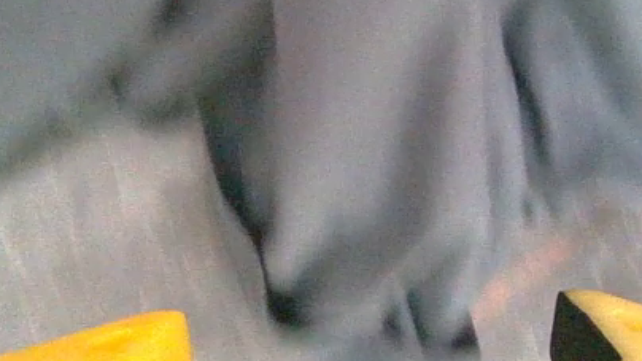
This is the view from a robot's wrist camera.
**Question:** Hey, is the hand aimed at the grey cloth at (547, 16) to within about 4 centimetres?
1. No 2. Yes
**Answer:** 1. No

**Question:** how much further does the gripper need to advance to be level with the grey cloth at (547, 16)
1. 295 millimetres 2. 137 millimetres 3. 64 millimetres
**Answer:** 2. 137 millimetres

